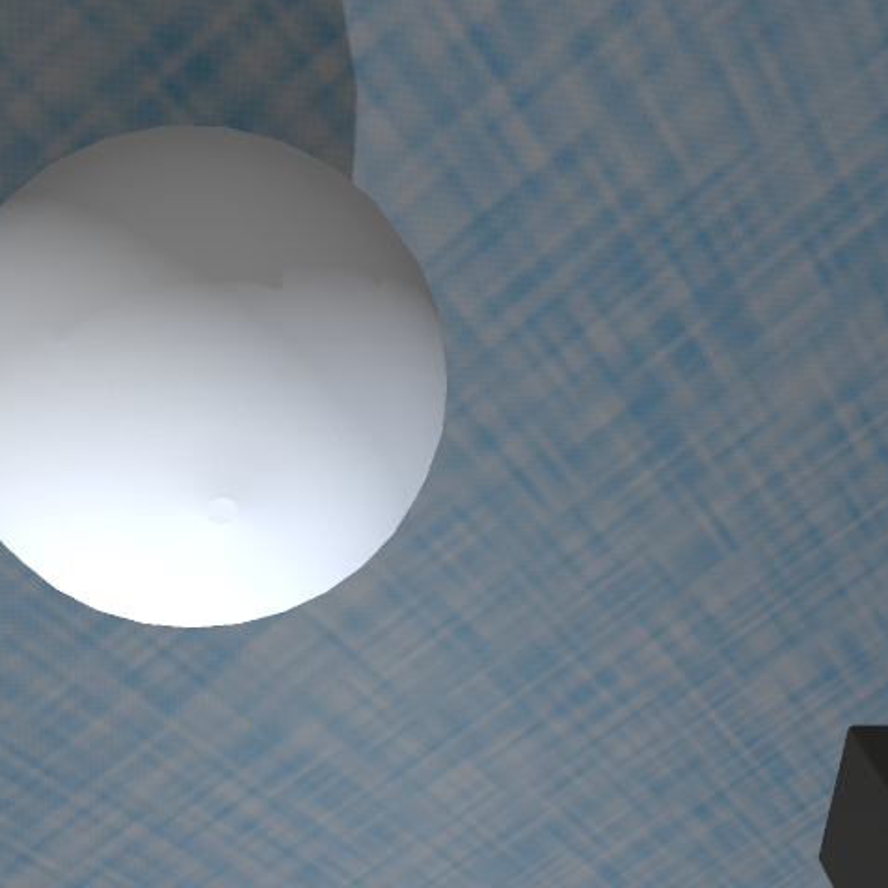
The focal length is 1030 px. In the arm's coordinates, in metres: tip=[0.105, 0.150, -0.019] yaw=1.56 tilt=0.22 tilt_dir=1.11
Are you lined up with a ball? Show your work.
Ball: pixel (190, 376)
Going straight down, the gripper lands at: (315, 586)
Gap right in the image ≈ -0.014 m
Gap up in the image ≈ 0.043 m
Image right, in the arm's axes = (cos(yaw), sin(yaw)) = (cos(1.56), sin(1.56)) = (0.011, 1.000)
Image up, in the arm's axes = (-sin(yaw), cos(yaw)) = (-1.000, 0.011)
Move = gap right * image right + gap up * image up = -0.014 * (0.011, 1.000) + 0.043 * (-1.000, 0.011) = (-0.043, -0.014) m
Target = tip + move = (0.105, 0.150) + (-0.043, -0.014) = (0.062, 0.136) m
Length of the move = sqrt((-0.043)^2 + (-0.014)^2) = 0.045 m
Lined up (within 0.02 m)? 0.045 >= 0.02, so no
